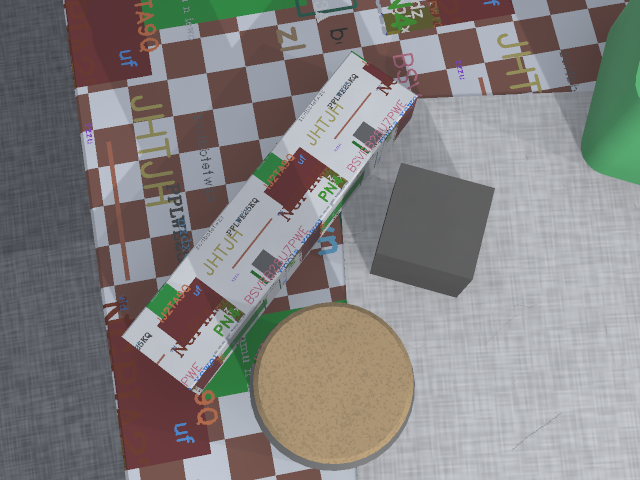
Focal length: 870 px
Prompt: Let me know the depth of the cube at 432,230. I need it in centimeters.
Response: ~43.1 centimeters

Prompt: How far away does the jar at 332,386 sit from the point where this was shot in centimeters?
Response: ~32.8 centimeters

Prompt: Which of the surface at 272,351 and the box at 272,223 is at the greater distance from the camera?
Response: the box at 272,223

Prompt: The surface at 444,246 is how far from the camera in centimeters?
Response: ~42.9 centimeters

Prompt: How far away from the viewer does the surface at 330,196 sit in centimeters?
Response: ~44.8 centimeters

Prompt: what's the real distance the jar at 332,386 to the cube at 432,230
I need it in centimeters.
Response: ~13.0 centimeters

